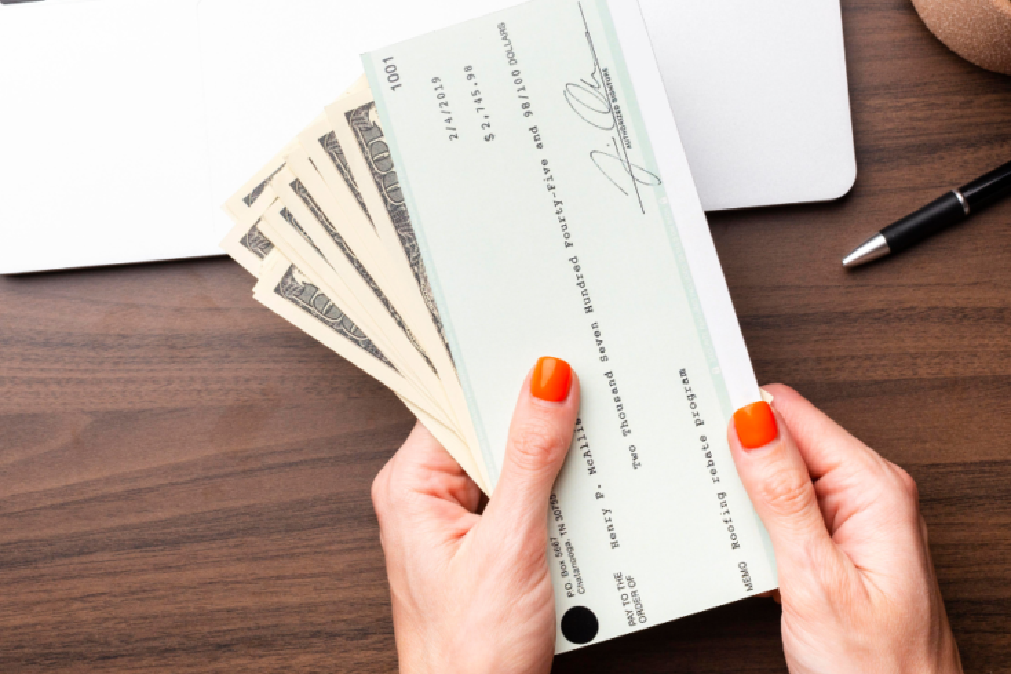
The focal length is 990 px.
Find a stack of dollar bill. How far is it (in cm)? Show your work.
Position in the image: (351, 265)
Edges: (289, 144), (484, 487)
Apparent span = sqrt((484 - 289)^2 + (487 - 144)^2) = 395 px
Actual span: about 11.8 cm
Distance from the camera = focal length * actual span / apparent span = 990 * 11.8 / 395 = 29.6 cm
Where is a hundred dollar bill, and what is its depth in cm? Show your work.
Position in the image: (397, 241)
Edges: (345, 95), (491, 487)
Apparent span = sqrt((491 - 345)^2 + (487 - 95)^2) = 418 px
Actual span: about 12.2 cm
Distance from the camera = focal length * actual span / apparent span = 990 * 12.2 / 418 = 28.9 cm
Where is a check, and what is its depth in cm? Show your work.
Position in the image: (575, 286)
Edges: (480, 21), (688, 612)
Apparent span = sqrt((688 - 480)^2 + (612 - 21)^2) = 627 px
Actual span: about 17.9 cm
Distance from the camera = focal length * actual span / apparent span = 990 * 17.9 / 627 = 28.3 cm
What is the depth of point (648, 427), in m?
0.282
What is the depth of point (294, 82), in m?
0.317
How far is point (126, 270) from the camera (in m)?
0.334
